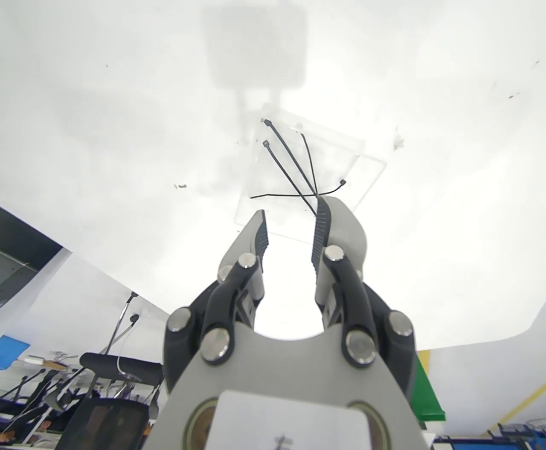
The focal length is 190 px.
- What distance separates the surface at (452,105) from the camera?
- 14.4 cm
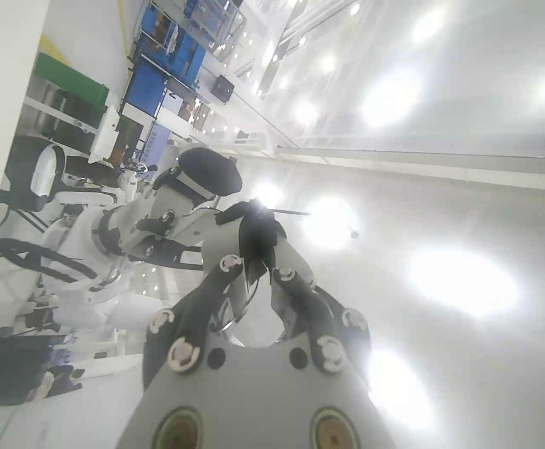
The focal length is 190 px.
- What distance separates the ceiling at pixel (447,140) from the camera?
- 298.0 cm
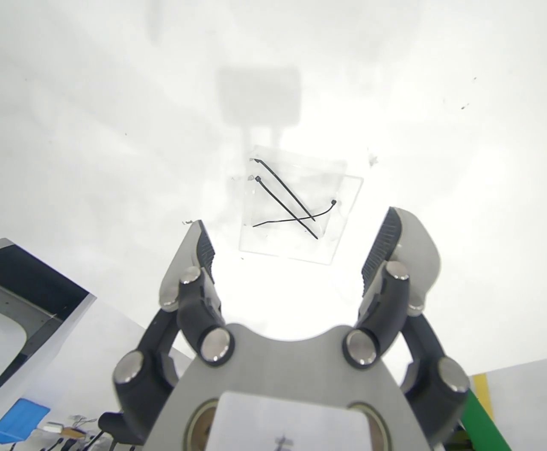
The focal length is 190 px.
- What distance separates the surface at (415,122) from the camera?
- 16.6 cm
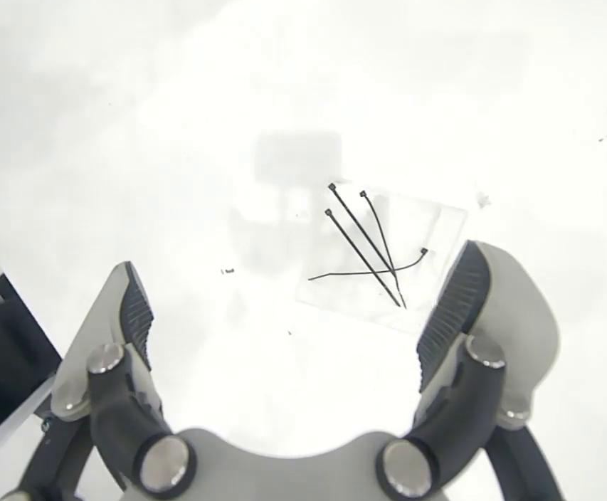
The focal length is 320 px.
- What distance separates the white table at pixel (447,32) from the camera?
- 21.4 cm
